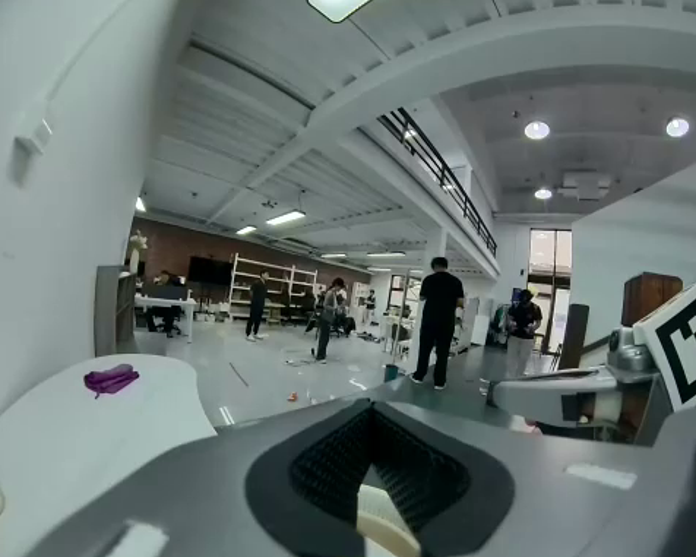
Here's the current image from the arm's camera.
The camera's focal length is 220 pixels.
Which lies at a shorter distance from the camera: the spot at pixel (429, 230) or the spot at pixel (246, 161)? Answer: spot at pixel (246, 161)
Which is the more faraway one, the spot at pixel (230, 401) or the spot at pixel (196, 398)? Answer: spot at pixel (230, 401)
What distance is there between the spot at pixel (429, 230) and the spot at pixel (356, 334)? (Unit: metres) Just the number. Answer: 3.72
depth of the spot at pixel (165, 217)
(Unit: metres) Just the number. Answer: 4.48
Tell me whether the spot at pixel (372, 145) is closer to the camera than the spot at pixel (356, 334). Answer: Yep.
